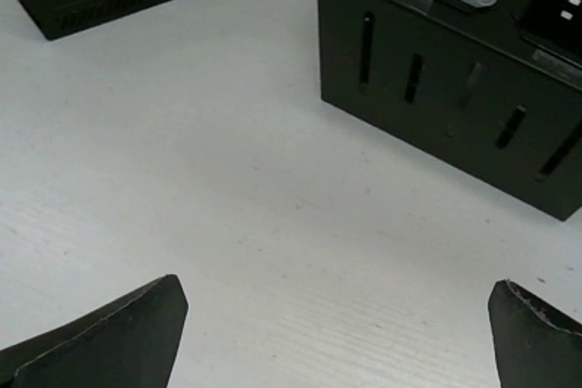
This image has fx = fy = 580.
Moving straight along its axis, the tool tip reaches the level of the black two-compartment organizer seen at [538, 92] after 154 millimetres.
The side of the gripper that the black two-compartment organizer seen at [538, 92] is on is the right.
